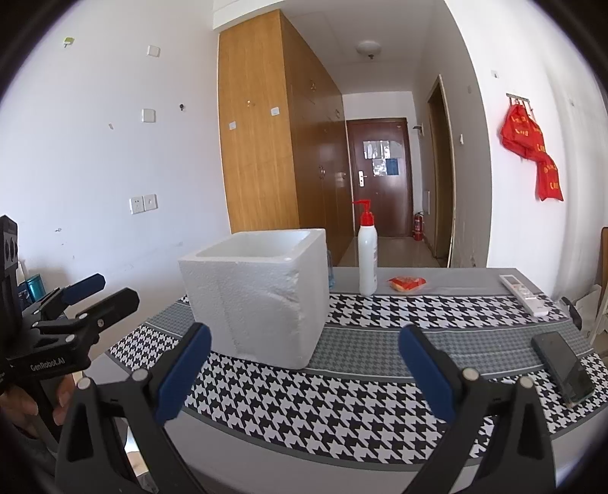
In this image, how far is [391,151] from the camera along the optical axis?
10.931 ft

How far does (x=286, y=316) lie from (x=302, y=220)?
4.590ft

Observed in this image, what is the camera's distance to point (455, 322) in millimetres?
338

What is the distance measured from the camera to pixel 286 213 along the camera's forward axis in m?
1.587

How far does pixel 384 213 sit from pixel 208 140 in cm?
307.2

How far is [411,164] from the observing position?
330.0 cm

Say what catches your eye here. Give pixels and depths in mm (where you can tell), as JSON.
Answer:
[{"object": "white pump bottle", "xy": [368, 262], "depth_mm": 459}, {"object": "dark phone", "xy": [562, 367]}, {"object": "white remote", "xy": [523, 295]}, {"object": "small orange-red packet", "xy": [407, 284], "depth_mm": 465}, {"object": "table", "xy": [380, 464]}]

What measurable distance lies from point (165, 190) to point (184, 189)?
0.161m

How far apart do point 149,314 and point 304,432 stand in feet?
4.066

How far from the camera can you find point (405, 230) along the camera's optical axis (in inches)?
145.11

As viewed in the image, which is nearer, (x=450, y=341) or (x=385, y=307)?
(x=450, y=341)

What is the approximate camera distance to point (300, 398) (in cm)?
24.9

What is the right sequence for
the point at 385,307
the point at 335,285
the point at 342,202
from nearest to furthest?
the point at 385,307, the point at 335,285, the point at 342,202

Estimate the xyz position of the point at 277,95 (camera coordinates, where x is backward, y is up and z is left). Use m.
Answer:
(-1.312, 1.120, 0.184)

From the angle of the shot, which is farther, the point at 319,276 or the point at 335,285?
the point at 335,285

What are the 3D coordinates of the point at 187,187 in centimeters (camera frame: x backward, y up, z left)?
(-131.7, 46.2, 75.4)

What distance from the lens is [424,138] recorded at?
2652mm

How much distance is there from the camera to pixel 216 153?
1.531m
